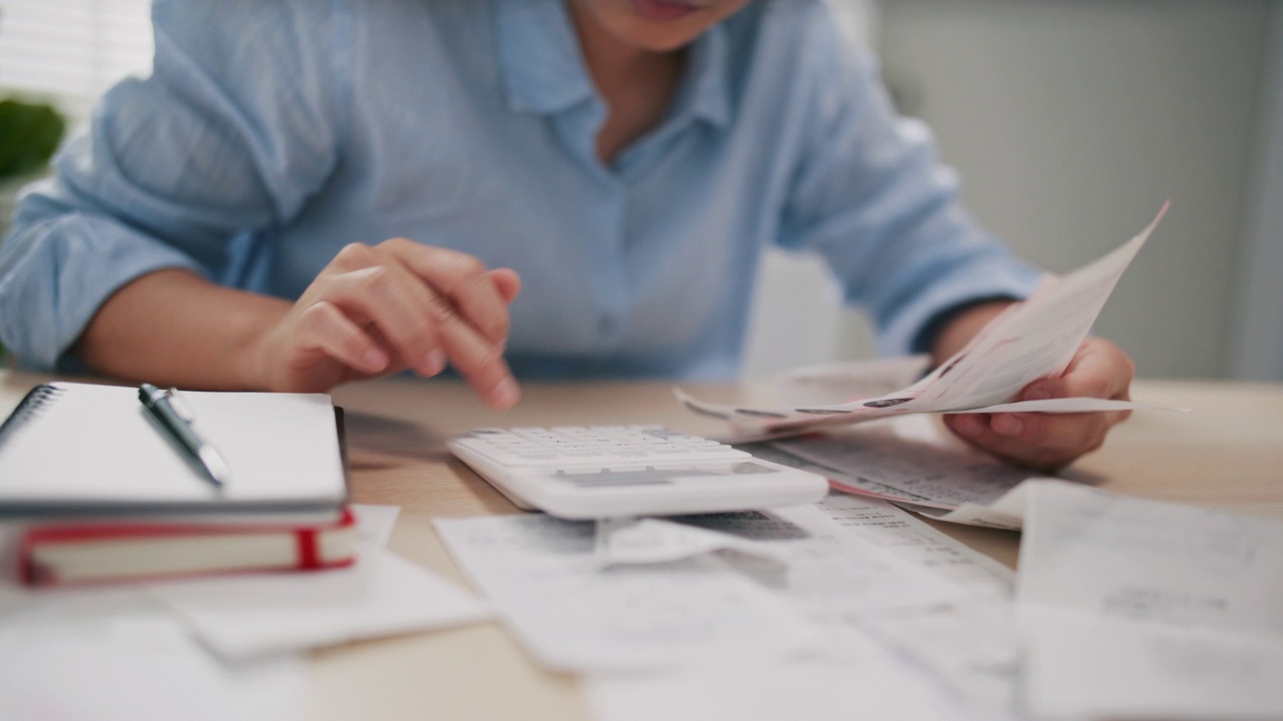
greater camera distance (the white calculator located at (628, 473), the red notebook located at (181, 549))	The white calculator.
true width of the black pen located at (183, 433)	13 millimeters.
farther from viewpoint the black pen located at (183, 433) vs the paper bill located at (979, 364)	The paper bill.
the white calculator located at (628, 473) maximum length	193 millimeters.
